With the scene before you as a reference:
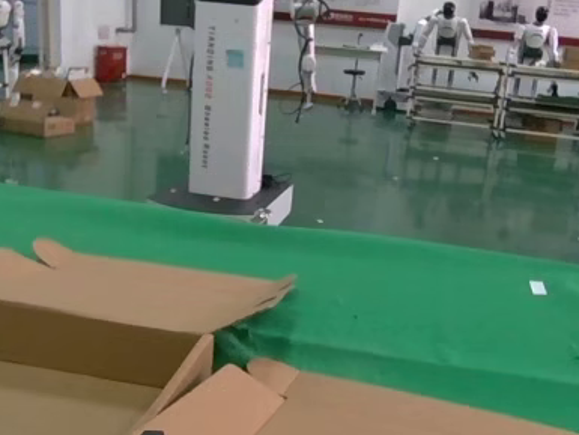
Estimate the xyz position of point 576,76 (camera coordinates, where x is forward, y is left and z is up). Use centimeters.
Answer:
(539.8, -273.9, 134.8)

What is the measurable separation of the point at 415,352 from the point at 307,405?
0.136 meters

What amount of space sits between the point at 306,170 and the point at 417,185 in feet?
2.608

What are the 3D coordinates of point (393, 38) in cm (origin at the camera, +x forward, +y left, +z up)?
(608.4, -109.2, 188.0)

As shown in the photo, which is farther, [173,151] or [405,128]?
[405,128]

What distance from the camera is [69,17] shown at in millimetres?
6390

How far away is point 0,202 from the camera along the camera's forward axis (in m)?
0.860

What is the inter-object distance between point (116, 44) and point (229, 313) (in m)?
7.006

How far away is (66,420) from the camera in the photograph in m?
0.435

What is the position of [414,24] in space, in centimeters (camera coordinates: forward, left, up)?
(614.7, -133.1, 205.1)

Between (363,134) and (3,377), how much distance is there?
512.3 cm

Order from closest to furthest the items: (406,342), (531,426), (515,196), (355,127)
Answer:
1. (531,426)
2. (406,342)
3. (515,196)
4. (355,127)

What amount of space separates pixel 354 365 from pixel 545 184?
167.32 inches

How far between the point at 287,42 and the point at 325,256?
5776 mm

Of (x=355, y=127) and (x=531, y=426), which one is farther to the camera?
(x=355, y=127)

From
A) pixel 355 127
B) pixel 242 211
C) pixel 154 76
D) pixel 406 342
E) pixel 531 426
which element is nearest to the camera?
pixel 531 426

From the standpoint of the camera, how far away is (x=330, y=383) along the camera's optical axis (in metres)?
0.487

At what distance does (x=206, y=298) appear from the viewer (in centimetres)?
59.0

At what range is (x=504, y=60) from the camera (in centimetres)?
576.2

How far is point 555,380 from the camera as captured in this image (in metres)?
0.507

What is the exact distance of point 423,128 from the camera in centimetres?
581.6

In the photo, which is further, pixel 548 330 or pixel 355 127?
pixel 355 127

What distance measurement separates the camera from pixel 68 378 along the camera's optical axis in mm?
485
